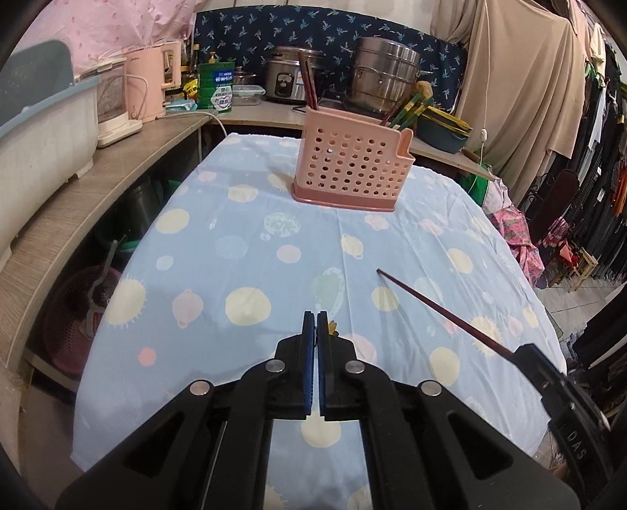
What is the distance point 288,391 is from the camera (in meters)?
0.071

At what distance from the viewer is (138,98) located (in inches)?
17.23

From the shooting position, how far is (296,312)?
245 millimetres

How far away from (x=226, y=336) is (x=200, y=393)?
15.8 centimetres

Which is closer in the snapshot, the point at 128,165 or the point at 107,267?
the point at 128,165

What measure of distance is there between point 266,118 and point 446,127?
648mm

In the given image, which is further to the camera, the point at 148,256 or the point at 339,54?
the point at 339,54

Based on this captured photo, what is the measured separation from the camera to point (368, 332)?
0.790 ft

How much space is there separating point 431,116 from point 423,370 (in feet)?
2.965

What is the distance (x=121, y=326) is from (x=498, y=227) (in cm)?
122.8

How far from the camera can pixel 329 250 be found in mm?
316

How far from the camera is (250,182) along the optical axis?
0.394 metres

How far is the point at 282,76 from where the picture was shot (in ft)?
2.540

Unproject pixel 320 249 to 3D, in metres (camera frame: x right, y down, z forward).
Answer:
(0.009, -0.007, 0.314)

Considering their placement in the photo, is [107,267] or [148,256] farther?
[107,267]

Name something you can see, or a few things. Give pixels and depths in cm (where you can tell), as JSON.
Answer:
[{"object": "kettle", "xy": [155, 83], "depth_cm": 45.8}, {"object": "wooden counter", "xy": [76, 194]}, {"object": "pink perforated utensil basket", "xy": [350, 166], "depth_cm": 34.8}]

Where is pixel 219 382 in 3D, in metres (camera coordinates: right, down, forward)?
(-0.081, 0.109, 0.178)

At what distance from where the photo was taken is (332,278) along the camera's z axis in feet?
0.935
